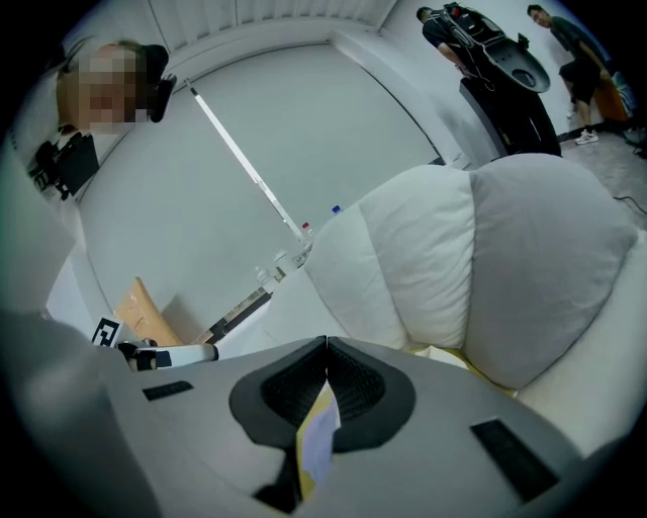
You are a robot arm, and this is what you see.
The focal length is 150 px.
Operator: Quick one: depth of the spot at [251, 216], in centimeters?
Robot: approximately 90.7 centimeters
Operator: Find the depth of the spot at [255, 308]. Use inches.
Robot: approximately 39.7 inches
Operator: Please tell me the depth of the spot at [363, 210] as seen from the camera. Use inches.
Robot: approximately 14.9 inches
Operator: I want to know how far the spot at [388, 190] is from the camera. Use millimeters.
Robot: approximately 313 millimeters
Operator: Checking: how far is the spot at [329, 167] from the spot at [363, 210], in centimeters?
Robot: approximately 84.2 centimeters
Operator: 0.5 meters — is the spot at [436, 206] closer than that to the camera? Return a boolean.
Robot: true
